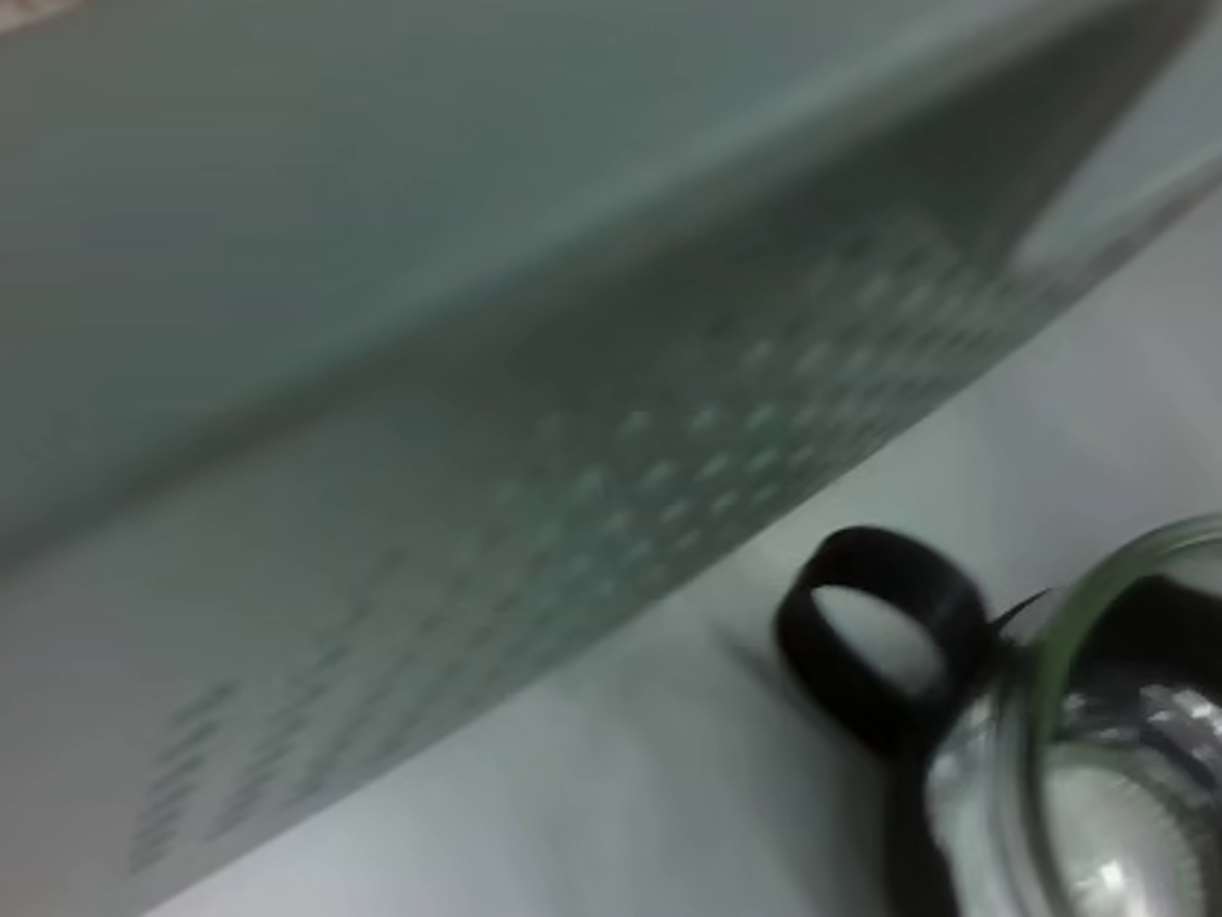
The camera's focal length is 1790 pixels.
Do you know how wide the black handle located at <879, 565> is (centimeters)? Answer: About 2.5 centimeters, judging by the image.
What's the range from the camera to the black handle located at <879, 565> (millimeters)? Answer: Close to 219 millimeters.
